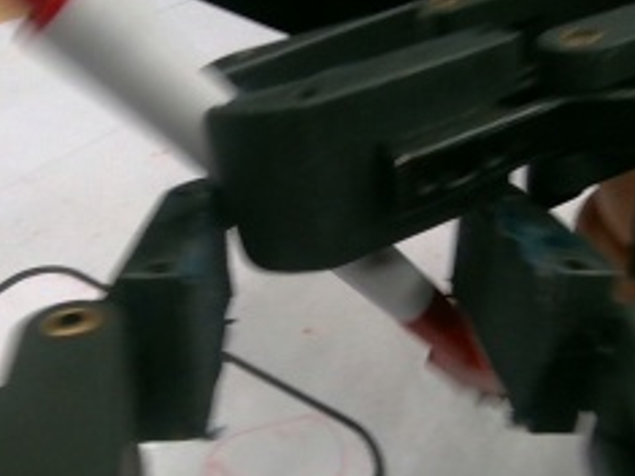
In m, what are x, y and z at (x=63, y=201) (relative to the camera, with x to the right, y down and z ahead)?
(-0.121, -0.017, 0.279)

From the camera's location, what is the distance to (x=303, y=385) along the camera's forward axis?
0.723ft

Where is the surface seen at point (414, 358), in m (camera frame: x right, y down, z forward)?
(0.040, 0.050, 0.243)

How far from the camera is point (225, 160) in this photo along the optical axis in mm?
67

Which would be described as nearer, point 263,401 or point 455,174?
point 455,174

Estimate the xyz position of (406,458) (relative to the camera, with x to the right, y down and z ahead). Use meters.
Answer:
(0.031, 0.078, 0.204)

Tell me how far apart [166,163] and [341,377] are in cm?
16.2

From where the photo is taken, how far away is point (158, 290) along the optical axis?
5.9 centimetres

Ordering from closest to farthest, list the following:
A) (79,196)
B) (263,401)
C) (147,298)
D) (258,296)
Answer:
(147,298) → (263,401) → (258,296) → (79,196)

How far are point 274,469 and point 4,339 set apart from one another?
10.8cm

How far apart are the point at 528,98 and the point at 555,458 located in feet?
0.60

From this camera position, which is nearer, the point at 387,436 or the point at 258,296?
the point at 387,436

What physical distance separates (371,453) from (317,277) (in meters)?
0.09

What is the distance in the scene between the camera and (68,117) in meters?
0.34

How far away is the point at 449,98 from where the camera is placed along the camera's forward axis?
6.9cm

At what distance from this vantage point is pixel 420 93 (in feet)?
0.22

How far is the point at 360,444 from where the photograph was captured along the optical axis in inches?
7.89

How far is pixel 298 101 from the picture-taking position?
6.3cm

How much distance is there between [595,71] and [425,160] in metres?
0.03

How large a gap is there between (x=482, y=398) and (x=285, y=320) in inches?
3.38

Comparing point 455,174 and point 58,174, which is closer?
point 455,174

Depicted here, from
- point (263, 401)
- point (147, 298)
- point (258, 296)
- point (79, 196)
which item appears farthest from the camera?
point (79, 196)

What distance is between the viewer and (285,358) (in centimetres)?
22.9
